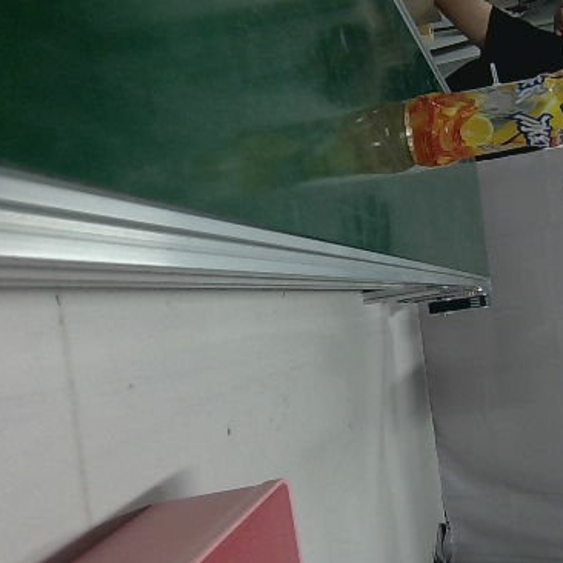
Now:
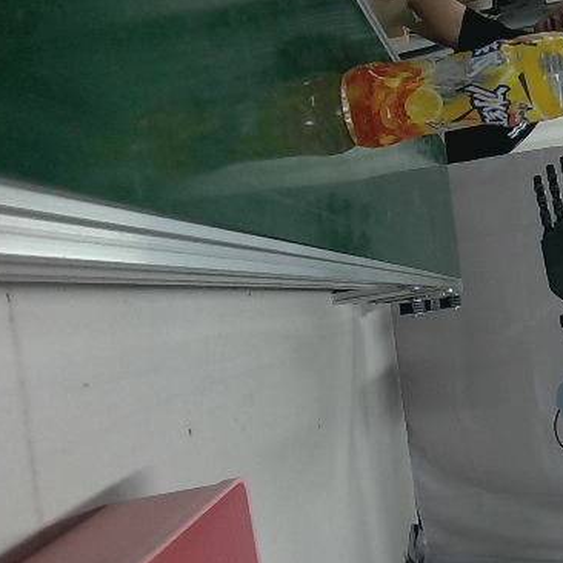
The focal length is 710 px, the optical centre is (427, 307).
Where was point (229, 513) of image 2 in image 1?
[273, 514]
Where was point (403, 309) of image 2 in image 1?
[432, 309]
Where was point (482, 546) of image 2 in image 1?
[510, 546]
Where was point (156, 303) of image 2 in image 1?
[196, 304]
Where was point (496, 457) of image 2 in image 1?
[523, 457]
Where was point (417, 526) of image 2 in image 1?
[445, 526]
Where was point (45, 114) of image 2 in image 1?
[120, 121]
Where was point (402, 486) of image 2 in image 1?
[430, 486]
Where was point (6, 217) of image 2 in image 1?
[88, 225]
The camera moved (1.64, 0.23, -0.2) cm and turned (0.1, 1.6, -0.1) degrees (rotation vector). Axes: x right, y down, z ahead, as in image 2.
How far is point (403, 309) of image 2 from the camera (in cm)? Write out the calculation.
Match in image 1: (432, 309)
Lens distortion: small
Corrected for the turn = (432, 309) rotated by (-0.1, -1.6, 0.1) degrees = (412, 310)
Disparity in x = 412 - 403 = 9 px, too small to triangulate
Depth ≈ 130.5 cm
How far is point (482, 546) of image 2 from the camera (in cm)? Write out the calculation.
Match in image 1: (510, 546)
Lens distortion: small
Corrected for the turn = (510, 546) rotated by (-0.1, -1.6, 0.1) degrees = (490, 547)
Disparity in x = 490 - 482 = 8 px, too small to triangulate
Depth ≈ 163.0 cm
